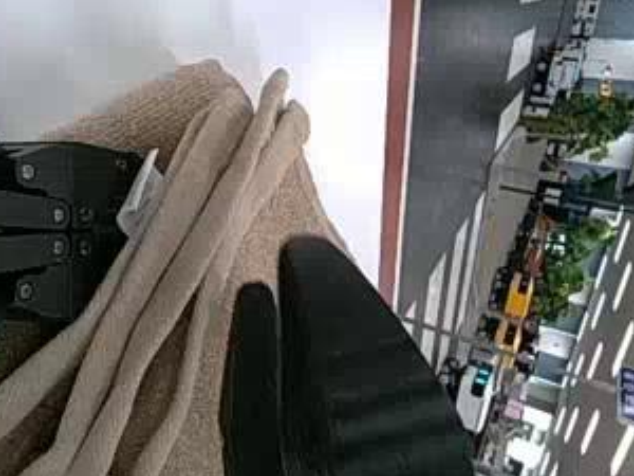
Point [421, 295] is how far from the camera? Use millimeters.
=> about 4147 millimeters
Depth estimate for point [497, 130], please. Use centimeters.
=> about 547.5 centimeters
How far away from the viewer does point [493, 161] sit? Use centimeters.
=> about 570.1 centimeters
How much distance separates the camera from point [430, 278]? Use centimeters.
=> about 426.1 centimeters
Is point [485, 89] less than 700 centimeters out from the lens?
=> yes
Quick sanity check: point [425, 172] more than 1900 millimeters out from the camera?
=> yes
